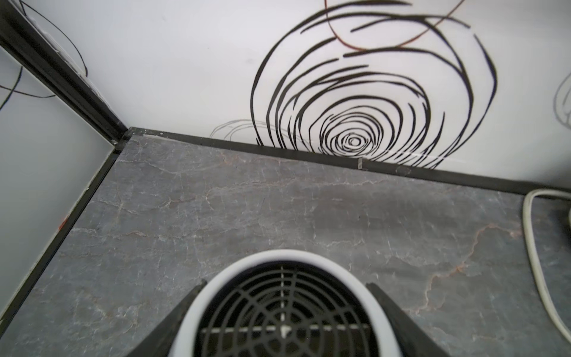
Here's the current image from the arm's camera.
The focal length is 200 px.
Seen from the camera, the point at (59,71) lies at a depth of 11 inches.
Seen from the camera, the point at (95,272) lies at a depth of 10 inches.
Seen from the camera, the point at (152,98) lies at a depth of 12 inches.
